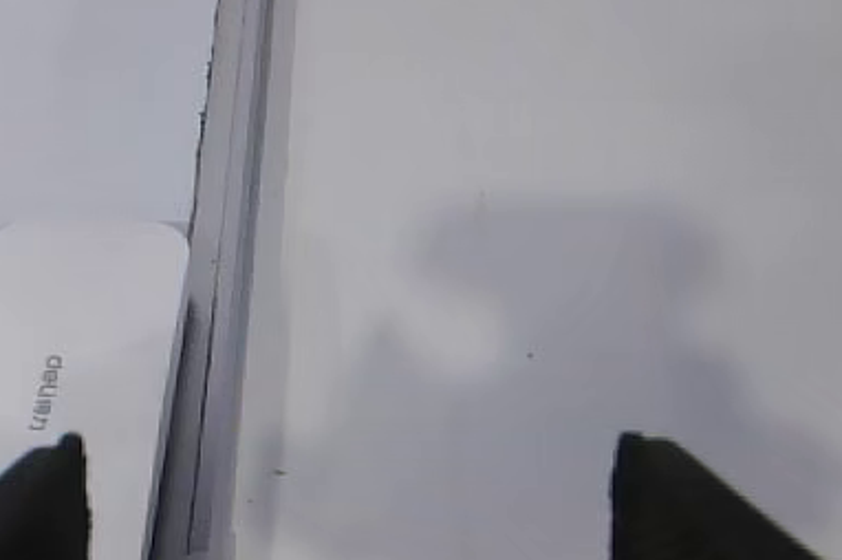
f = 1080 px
What side-to-side motion aligns the claw with the white eraser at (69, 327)? Answer in centimetres. Answer in a sentence.
I need to move sideways to line up with the white eraser, and the move is 7.5 cm left.

Compute the depth of the white eraser in camera coordinates. Answer in centimetres. Answer in a sentence.
The depth of the white eraser is 30.6 cm.

